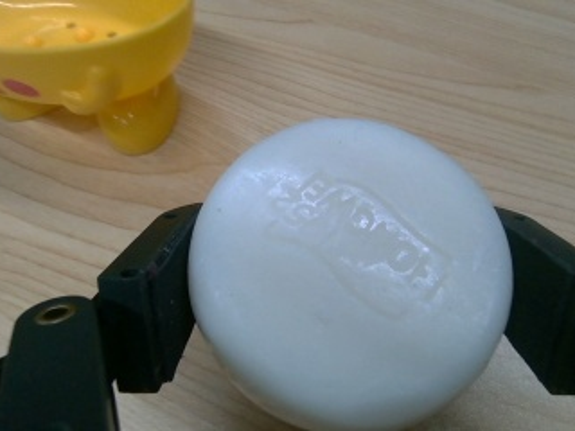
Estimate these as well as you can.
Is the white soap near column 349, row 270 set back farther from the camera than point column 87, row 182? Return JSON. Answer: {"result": false}
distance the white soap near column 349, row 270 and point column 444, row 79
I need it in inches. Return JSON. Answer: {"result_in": 5.5}
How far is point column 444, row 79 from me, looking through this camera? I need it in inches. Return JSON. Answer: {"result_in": 6.9}
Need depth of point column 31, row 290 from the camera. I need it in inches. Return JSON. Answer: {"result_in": 5.5}
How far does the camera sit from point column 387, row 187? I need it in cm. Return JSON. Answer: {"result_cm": 7.5}
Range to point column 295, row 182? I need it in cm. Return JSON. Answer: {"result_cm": 7.6}
